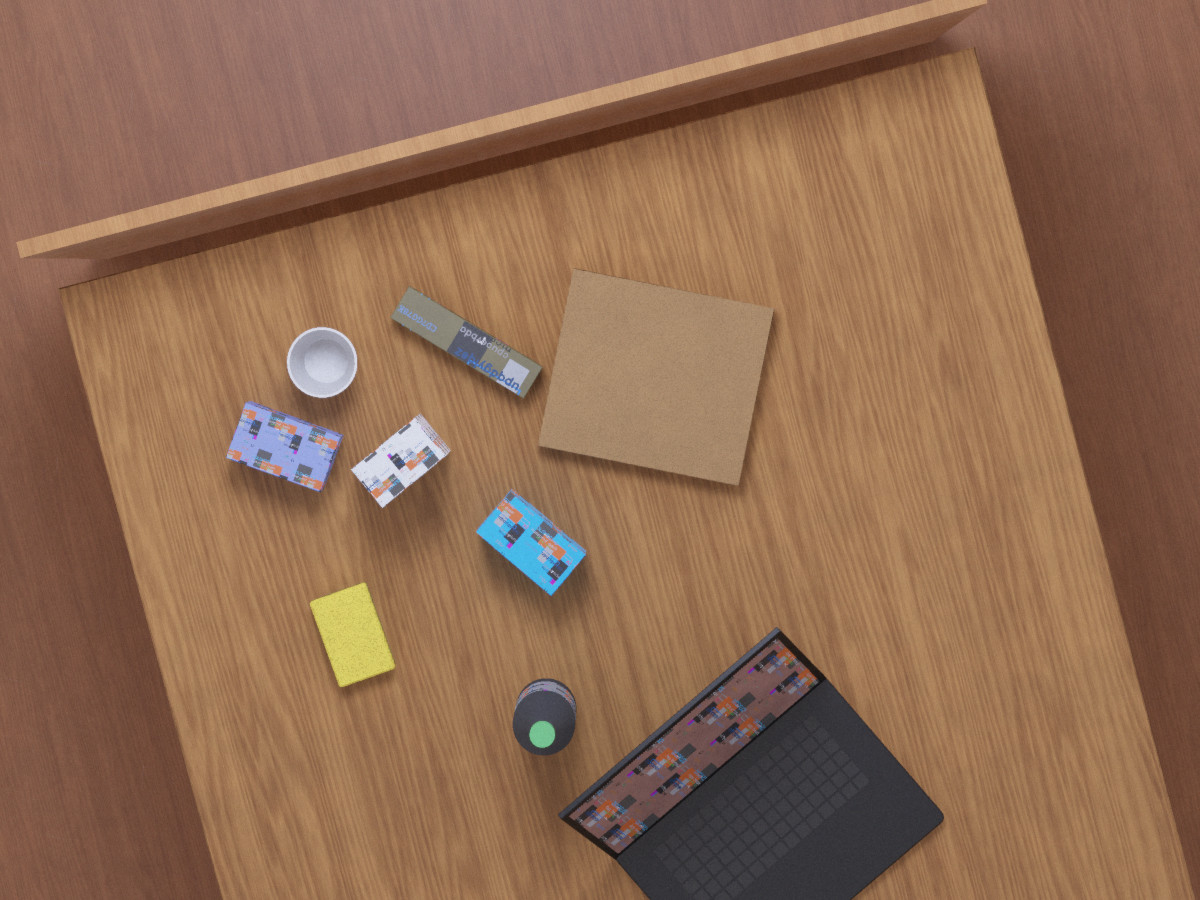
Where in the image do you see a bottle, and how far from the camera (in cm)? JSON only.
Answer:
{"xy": [544, 717], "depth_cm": 507.0}

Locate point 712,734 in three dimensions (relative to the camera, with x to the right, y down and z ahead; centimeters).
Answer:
(13.8, 35.0, 521.5)

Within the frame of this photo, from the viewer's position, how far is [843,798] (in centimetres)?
531.2

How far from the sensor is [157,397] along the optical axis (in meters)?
5.305

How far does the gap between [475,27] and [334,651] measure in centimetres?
109.9

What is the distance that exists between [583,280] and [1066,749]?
0.845m

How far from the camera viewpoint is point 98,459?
6004 mm

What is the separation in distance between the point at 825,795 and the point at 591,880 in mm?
313

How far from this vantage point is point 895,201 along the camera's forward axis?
5.291m

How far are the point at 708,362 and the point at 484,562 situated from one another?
37.7cm

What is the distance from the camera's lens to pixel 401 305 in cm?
526.1

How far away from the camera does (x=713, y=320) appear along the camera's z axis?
17.281ft

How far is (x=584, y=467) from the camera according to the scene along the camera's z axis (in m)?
5.307

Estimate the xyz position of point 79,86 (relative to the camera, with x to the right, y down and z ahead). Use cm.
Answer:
(-73.4, -51.3, 598.1)

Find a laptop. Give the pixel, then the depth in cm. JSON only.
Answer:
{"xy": [758, 792], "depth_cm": 531.2}

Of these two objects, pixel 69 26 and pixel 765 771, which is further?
pixel 69 26

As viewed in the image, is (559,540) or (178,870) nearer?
(559,540)

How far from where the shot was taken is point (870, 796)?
17.429 ft

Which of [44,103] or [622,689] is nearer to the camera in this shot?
[622,689]
